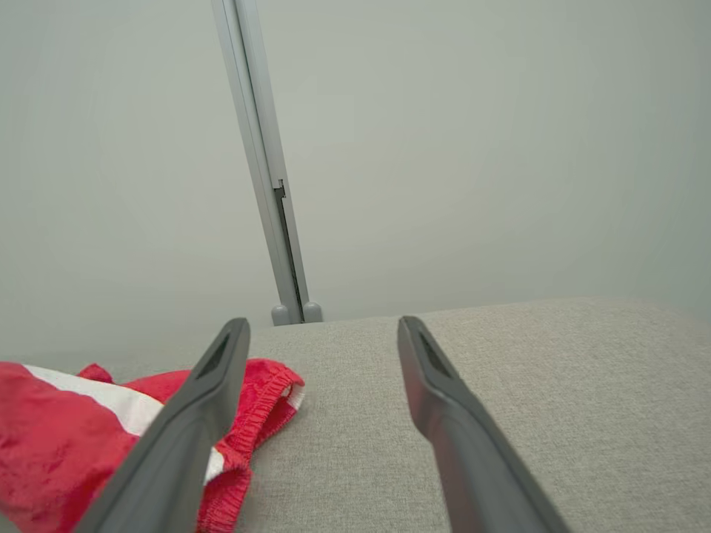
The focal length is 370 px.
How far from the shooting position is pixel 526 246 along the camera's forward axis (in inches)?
29.97

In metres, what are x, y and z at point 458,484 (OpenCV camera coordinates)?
(0.019, 0.040, 0.065)

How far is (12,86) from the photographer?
616 mm

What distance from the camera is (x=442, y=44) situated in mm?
636

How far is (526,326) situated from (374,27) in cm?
52.6

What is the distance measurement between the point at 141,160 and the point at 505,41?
672 mm

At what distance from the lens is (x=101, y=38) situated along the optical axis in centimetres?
60.3

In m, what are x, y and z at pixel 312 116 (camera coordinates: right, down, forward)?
(-0.077, -0.265, 0.663)

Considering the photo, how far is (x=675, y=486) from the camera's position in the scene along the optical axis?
0.688 ft

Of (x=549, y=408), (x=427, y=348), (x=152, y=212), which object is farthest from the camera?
(x=152, y=212)

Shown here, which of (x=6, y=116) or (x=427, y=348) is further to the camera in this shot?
(x=6, y=116)

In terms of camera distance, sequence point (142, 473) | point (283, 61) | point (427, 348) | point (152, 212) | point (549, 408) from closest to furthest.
point (142, 473)
point (427, 348)
point (549, 408)
point (283, 61)
point (152, 212)

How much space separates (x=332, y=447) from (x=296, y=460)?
0.027 meters

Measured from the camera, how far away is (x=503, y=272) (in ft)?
2.552

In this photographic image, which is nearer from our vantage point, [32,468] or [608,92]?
[32,468]

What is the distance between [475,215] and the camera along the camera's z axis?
2.411 feet

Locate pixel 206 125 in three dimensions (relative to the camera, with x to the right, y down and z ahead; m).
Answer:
(-0.274, -0.259, 0.661)

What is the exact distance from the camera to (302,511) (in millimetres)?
207

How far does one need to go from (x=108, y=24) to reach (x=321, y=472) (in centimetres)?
77.2

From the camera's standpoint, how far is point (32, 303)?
76.6cm

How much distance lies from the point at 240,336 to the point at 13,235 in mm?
943

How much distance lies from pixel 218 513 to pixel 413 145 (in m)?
0.641

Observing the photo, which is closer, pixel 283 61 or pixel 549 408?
pixel 549 408
